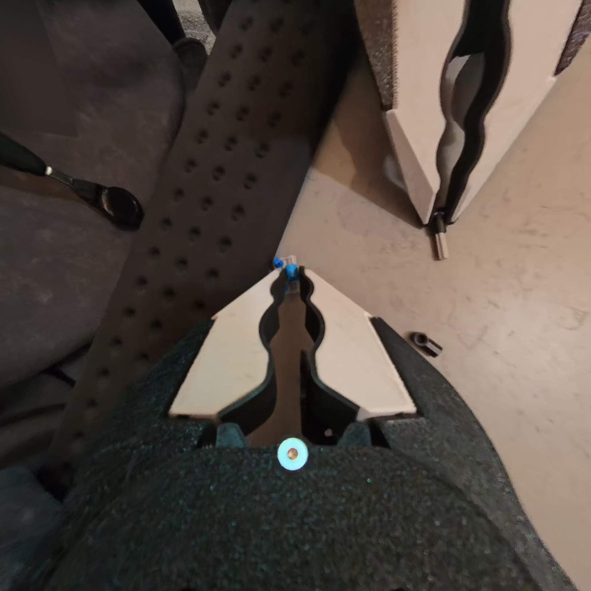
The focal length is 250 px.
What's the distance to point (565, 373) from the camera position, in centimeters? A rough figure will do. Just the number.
13
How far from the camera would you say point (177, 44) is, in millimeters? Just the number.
287
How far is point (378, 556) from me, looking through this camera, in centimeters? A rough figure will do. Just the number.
4
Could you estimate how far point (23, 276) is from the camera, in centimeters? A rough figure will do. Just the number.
16
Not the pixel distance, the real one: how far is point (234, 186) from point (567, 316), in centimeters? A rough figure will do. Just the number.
20
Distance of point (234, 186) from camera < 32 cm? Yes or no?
Yes.
